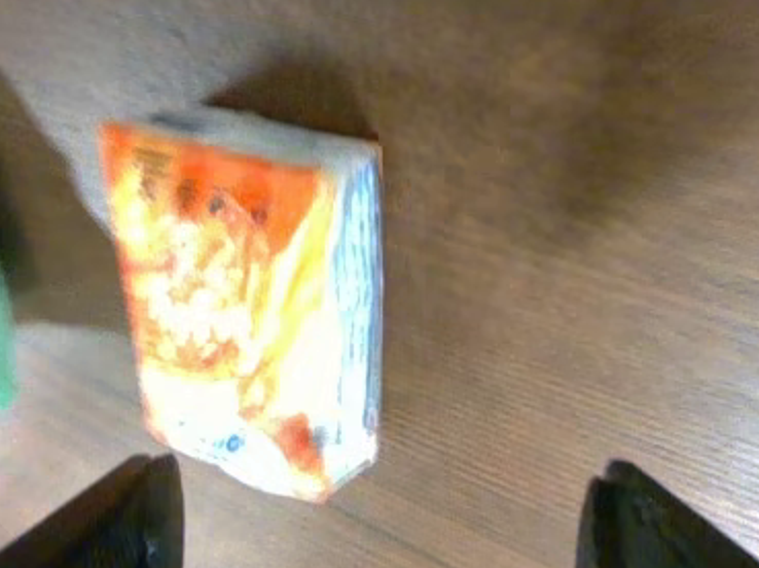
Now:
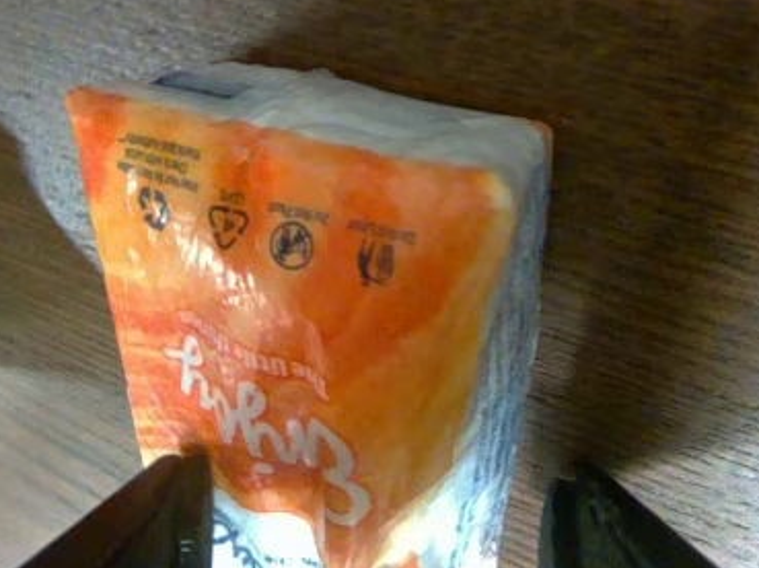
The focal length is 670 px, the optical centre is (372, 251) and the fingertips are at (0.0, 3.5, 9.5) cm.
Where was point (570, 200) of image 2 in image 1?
[398, 188]
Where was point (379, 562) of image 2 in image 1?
[275, 411]
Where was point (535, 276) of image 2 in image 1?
[375, 234]
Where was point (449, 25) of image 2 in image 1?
[324, 85]
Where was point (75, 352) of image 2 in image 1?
[102, 309]
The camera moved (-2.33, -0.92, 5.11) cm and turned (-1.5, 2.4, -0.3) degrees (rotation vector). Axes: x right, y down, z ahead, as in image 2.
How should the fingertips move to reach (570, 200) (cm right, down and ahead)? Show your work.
Same point in image 1: (398, 188)
Lens distortion: small
Corrected for the turn = (398, 188) rotated by (1.5, -2.4, 0.3) degrees = (370, 170)
Parallax in x = 370 - 570 = -200 px
Pixels from centre = 370 - 372 = -2 px
Depth = (focal length * move right - pixels from centre * move ahead) / parallax = (670 * (-2.33) - (-2) * 5.11) / (-200) = (-1561.1 - (-10.22)) / (-200) = -1550.88 / (-200) = 7.8 cm
Right of the camera = (x - centre x) * depth / focal length = (570 - 372) * 7.8 / 670 = 2.3 cm
Down from the camera = (y - centre y) * depth / focal length = (200 - 251) * 7.8 / 670 = -0.6 cm
Offset = (right, down, depth) - fingertips = (2.3, -0.6, 7.8) - (0.0, 3.5, 9.5) = (2.3, -4.1, -1.7) cm
Is that point where the fingertips would close? no
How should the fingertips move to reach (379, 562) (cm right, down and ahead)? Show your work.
Same point in image 1: (275, 411)
Lens distortion: small
Corrected for the turn = (275, 411) rotated by (1.5, -2.4, 0.3) degrees = (246, 393)
Parallax in y = 393 - 562 = -169 px
Pixels from centre = 393 - 251 = 142 px
Depth = (focal length * move down - pixels from centre * move ahead) / parallax = (670 * (-0.92) - 142 * 5.11) / (-169) = (-616.4 - 725.62) / (-169) = -1342.02 / (-169) = 7.9 cm
Right of the camera = (x - centre x) * depth / focal length = (379 - 372) * 7.9 / 670 = 0.1 cm
Down from the camera = (y - centre y) * depth / focal length = (562 - 251) * 7.9 / 670 = 3.7 cm
Offset = (right, down, depth) - fingertips = (0.1, 3.7, 7.9) - (0.0, 3.5, 9.5) = (0.1, 0.2, -1.6) cm
Is that point where the fingertips would close? yes
